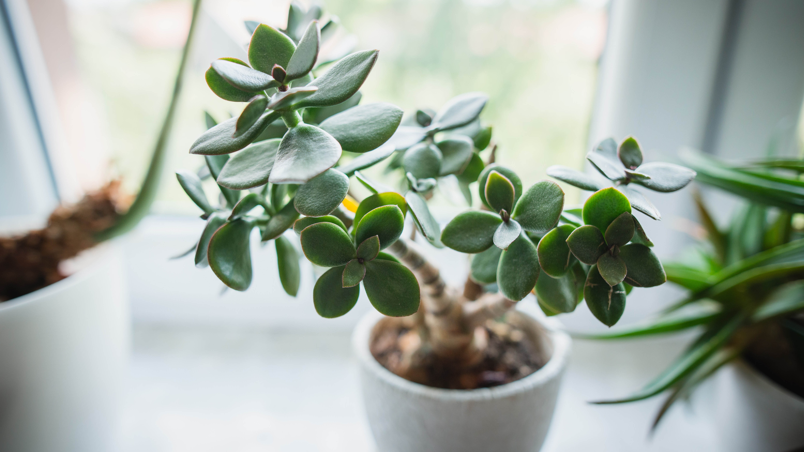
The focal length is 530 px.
1. Check the length of the pot rim @ 463,393.
1: 6.4 cm
2: 11.7 cm
2
2. Planning a pinch grasp: is the white plant pot @ 461,408 narrower than the 5 cm finger gap?
1: Yes
2: No
2
3. Camera distance of the branching trunk?
1: 68.0 cm
2: 31.4 cm
3: 100.1 cm
4: 46.2 cm
2
